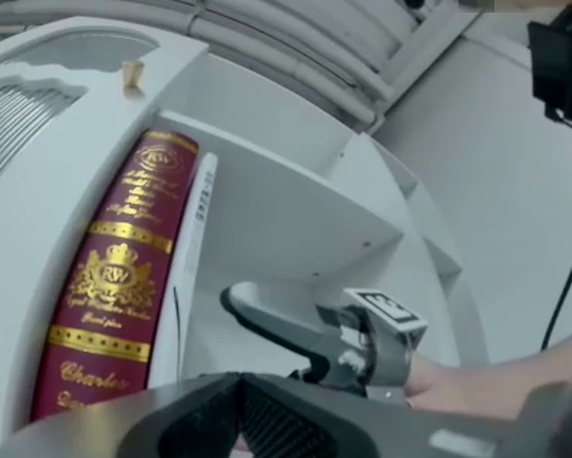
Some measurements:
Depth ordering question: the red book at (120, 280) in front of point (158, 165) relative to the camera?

Yep

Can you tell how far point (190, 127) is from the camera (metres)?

Approximately 0.192 m

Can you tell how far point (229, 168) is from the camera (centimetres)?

Approximately 23.6 cm

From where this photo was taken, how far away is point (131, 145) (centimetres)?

Approximately 13.4 cm

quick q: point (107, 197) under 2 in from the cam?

Nope

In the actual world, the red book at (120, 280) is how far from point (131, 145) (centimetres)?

Approximately 10.9 cm

